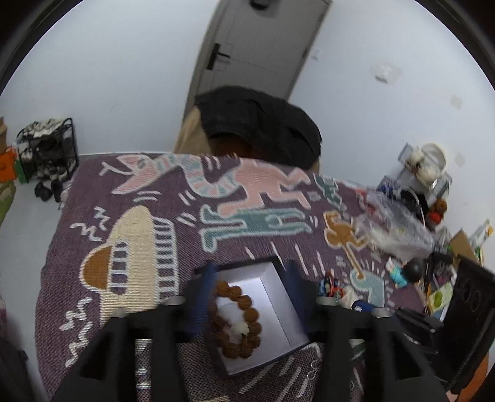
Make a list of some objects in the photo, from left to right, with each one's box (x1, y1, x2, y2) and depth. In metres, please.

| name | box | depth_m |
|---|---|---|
| patterned purple tablecloth | [36, 154, 422, 402] | 0.244 |
| black jacket | [196, 86, 321, 169] | 0.595 |
| cardboard box | [205, 257, 309, 378] | 0.206 |
| clear plastic bag | [355, 191, 435, 262] | 0.418 |

